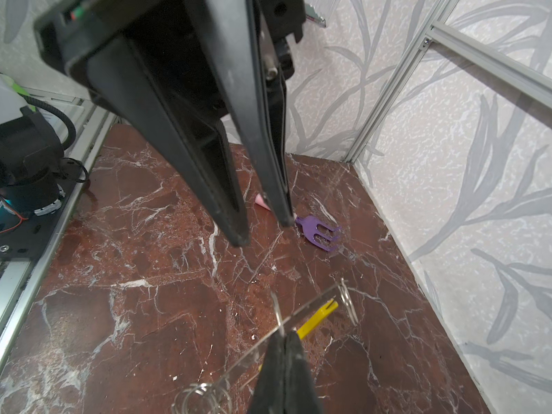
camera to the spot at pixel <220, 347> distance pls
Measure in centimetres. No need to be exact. 34 centimetres
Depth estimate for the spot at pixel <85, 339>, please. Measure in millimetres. 303 millimetres
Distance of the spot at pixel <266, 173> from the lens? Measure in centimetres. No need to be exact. 8 centimetres
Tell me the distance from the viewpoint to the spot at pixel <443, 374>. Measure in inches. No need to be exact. 17 inches
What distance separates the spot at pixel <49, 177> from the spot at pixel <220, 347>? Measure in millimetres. 353 millimetres
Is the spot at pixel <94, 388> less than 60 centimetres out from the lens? yep
